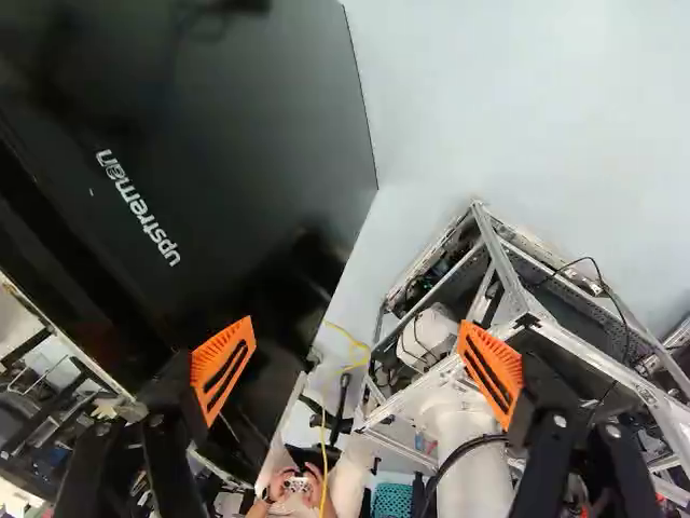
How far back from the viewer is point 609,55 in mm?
573

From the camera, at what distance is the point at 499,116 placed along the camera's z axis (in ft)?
2.26

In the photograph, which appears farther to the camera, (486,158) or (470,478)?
(486,158)

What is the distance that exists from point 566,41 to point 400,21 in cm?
39.4

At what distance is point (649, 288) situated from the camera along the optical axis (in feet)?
2.82

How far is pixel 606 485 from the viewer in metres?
0.09

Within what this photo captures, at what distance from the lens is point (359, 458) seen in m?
1.07

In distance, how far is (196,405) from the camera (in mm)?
116

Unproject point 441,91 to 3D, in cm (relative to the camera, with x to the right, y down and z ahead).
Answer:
(23.1, -47.8, 68.5)

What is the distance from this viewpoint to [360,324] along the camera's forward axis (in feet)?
4.12

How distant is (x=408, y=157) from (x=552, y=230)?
0.52 m

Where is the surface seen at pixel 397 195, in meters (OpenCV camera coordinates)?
(0.141, -0.248, 0.868)

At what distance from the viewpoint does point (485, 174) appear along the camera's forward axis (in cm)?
77.4

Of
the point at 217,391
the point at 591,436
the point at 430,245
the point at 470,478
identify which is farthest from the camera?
the point at 430,245

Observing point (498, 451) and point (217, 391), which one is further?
point (498, 451)

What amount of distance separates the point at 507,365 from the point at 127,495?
6.83 inches

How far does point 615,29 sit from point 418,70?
1.454 feet

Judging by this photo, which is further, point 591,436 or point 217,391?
point 217,391

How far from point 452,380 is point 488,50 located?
768 millimetres

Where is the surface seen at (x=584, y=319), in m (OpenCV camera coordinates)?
(0.522, 0.114, 0.578)

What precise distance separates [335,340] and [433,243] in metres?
0.77

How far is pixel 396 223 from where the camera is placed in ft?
3.04

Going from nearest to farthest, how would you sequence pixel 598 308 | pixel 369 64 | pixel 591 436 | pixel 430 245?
1. pixel 591 436
2. pixel 598 308
3. pixel 369 64
4. pixel 430 245
